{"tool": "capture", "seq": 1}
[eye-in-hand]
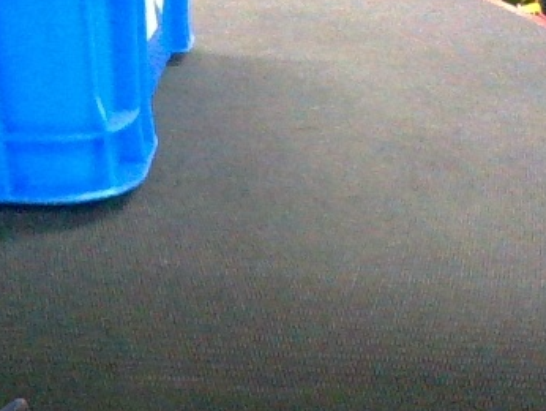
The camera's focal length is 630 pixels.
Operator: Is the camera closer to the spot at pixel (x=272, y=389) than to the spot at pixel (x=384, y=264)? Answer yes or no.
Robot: Yes
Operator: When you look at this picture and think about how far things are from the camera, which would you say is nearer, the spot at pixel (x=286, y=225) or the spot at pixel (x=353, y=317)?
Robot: spot at pixel (x=353, y=317)
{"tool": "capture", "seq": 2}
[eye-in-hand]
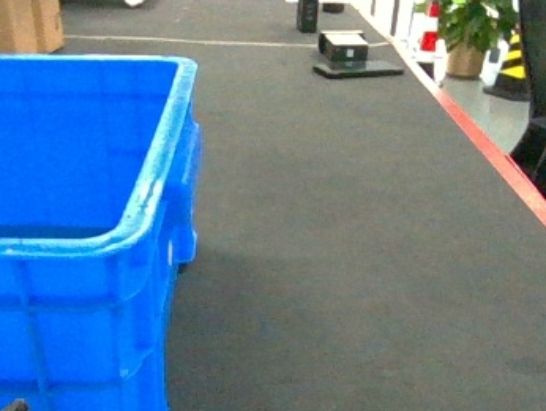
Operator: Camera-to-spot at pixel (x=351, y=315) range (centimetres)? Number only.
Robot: 50.3
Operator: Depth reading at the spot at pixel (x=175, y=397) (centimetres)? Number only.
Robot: 40.2
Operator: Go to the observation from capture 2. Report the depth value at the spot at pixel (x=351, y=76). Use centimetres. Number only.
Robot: 117.8
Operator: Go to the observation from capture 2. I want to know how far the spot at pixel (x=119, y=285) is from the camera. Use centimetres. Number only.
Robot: 26.3
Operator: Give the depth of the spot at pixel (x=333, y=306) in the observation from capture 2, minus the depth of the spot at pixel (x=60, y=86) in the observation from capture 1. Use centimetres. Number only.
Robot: 29.6
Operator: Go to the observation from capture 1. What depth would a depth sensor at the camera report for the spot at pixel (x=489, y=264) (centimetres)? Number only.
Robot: 24.2
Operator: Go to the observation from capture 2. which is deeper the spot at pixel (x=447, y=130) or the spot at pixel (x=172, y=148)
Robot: spot at pixel (x=447, y=130)
